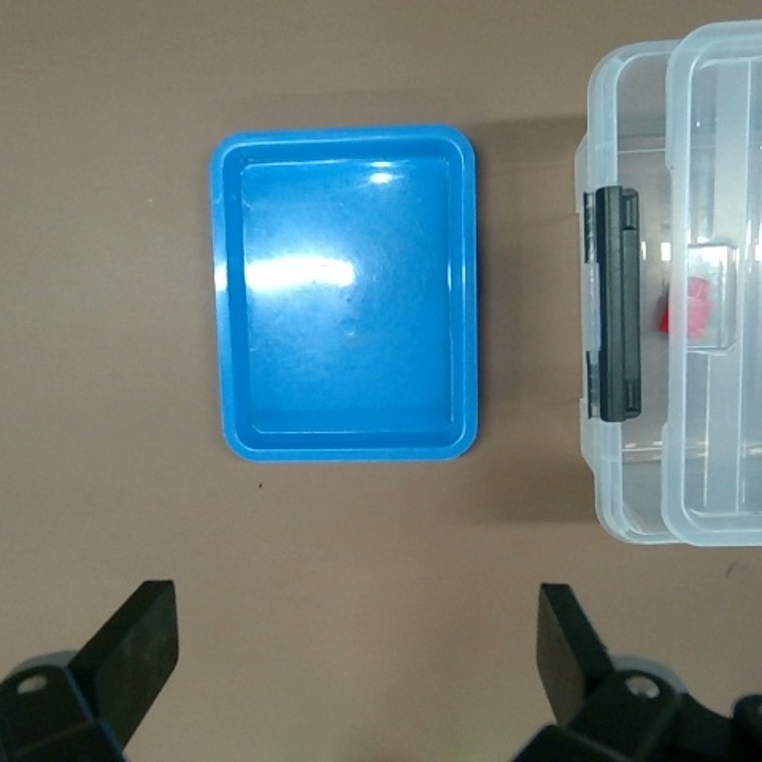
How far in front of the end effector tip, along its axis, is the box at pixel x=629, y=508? 13.4 in.
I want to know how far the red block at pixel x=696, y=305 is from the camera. 18.3 in.
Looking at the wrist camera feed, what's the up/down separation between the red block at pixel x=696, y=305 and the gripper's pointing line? Up by 3.9 in.
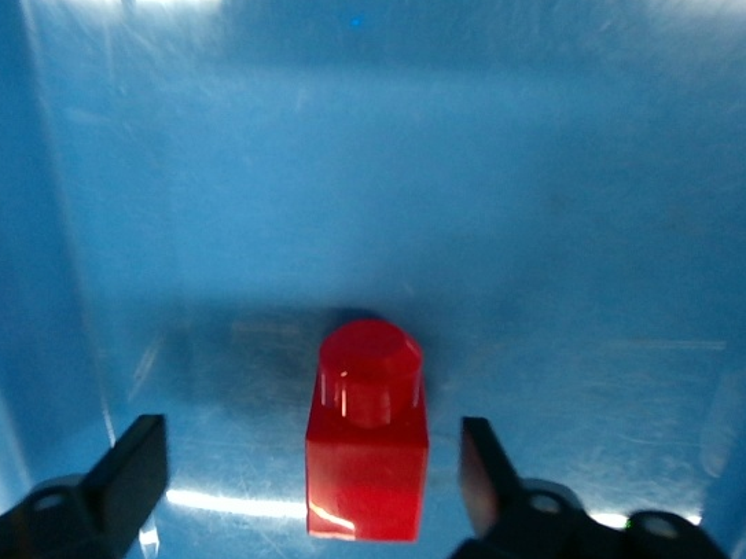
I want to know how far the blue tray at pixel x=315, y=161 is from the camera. 5.3 in.
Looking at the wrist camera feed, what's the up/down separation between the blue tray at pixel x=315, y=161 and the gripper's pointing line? Up by 3.4 in.
